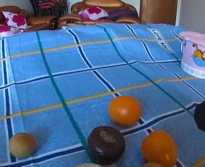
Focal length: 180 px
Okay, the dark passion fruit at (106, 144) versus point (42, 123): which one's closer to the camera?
The dark passion fruit at (106, 144)

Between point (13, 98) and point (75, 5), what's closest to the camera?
Point (13, 98)

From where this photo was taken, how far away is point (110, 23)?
Approximately 45.0 centimetres

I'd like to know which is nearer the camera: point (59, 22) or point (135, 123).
Point (135, 123)

